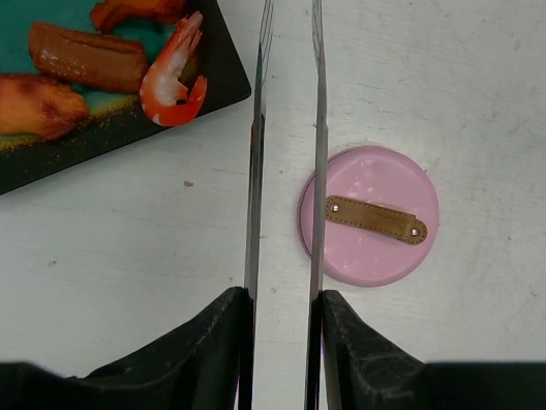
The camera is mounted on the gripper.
For the fingers to line up with the shrimp at pixel [161, 90], the hand should shift 85 millimeters to the left.
In the pointing direction, the distance still to close between the jaws and the shrimp at pixel [161, 90] is 167 millimeters.
